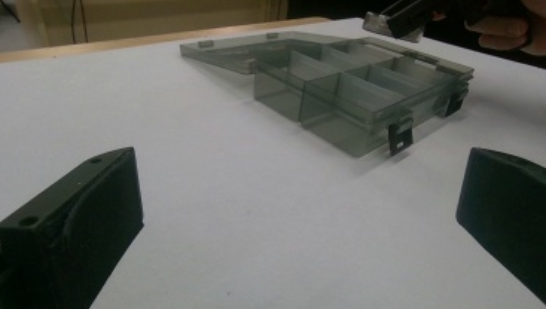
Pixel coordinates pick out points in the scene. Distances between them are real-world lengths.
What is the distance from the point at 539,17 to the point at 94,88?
43.3 centimetres

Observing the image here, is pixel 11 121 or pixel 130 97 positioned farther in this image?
pixel 130 97

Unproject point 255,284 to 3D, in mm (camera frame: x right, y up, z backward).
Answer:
(-9, -61, -152)

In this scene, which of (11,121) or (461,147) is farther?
(461,147)

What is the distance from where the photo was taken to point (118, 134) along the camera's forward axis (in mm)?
242

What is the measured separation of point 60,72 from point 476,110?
44.2 centimetres

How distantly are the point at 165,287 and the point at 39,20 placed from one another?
1.54 m

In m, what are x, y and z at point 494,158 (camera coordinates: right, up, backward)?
(0.058, -0.001, -0.086)

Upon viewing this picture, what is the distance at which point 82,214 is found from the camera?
0.06m

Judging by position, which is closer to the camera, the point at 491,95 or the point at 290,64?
the point at 290,64

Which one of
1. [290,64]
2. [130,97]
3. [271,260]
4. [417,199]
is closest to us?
[271,260]

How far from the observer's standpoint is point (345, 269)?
0.17 m

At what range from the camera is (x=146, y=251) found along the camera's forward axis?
0.524ft

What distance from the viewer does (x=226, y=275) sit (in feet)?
0.51

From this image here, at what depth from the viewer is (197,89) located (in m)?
0.32

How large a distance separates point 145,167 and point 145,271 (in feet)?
0.27

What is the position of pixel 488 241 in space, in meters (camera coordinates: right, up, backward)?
(0.058, -0.023, -0.088)

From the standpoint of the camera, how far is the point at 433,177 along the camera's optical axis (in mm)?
243

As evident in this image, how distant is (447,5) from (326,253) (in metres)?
0.28

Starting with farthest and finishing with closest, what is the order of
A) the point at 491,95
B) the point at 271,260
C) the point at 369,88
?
the point at 491,95 > the point at 369,88 > the point at 271,260

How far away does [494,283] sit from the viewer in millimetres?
170

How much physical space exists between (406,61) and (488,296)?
245 millimetres

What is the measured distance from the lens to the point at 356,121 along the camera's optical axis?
9.37 inches
